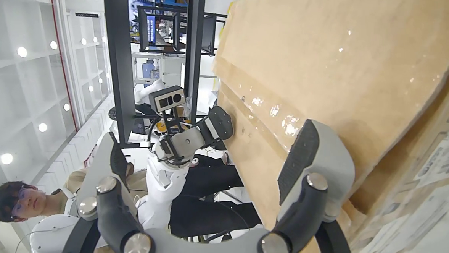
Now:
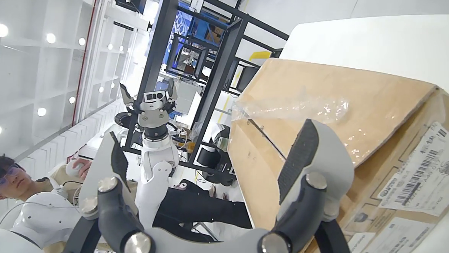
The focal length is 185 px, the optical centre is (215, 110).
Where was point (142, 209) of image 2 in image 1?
[150, 203]
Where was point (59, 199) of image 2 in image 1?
[63, 218]
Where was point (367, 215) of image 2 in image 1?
[399, 203]
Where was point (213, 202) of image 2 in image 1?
[226, 171]
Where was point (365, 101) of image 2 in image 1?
[377, 29]
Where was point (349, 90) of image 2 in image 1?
[346, 17]
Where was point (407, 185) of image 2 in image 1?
out of view
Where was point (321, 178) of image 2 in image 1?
on the gripper
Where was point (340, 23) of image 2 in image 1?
out of view
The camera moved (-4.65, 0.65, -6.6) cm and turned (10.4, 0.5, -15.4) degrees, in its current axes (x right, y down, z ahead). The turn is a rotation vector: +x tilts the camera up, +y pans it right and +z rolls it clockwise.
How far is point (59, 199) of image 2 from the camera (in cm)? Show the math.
In image 1: (63, 218)
Lens distortion: too large to triangulate
Estimated depth ≈ 45.8 cm
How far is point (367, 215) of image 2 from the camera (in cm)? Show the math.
In image 1: (399, 203)
Lens distortion: too large to triangulate
Estimated depth ≈ 15.2 cm
